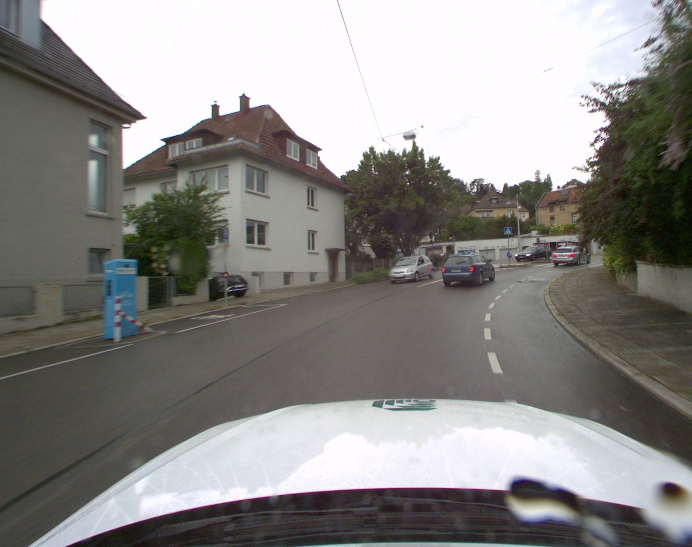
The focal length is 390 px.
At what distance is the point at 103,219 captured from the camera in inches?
580

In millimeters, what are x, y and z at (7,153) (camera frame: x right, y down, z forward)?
(-9297, -3355, 12119)

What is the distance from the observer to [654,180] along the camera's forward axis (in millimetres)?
6011

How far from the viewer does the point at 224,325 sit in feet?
34.1

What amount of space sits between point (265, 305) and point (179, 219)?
579 cm

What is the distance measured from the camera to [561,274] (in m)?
19.2

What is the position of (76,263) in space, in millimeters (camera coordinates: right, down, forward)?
(-8488, -357, 13821)

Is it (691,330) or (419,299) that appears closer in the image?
(691,330)

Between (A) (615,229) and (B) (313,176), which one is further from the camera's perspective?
(B) (313,176)

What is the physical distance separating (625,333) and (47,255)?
50.5ft

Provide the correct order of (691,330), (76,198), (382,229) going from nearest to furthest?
(691,330), (76,198), (382,229)

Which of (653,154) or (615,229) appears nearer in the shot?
(653,154)

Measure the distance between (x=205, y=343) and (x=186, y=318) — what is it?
5.40 metres

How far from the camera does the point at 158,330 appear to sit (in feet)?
34.3

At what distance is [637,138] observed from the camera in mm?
5504

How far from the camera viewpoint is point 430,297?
1321 centimetres

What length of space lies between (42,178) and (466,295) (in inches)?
539

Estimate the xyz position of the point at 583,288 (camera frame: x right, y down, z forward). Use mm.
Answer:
(8161, 514, 12296)

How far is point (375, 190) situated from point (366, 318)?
23.4 meters

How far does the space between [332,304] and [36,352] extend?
7132 millimetres

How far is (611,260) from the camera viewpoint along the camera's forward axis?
42.6 ft

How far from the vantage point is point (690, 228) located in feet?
20.1

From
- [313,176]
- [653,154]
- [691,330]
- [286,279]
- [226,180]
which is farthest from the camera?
[313,176]
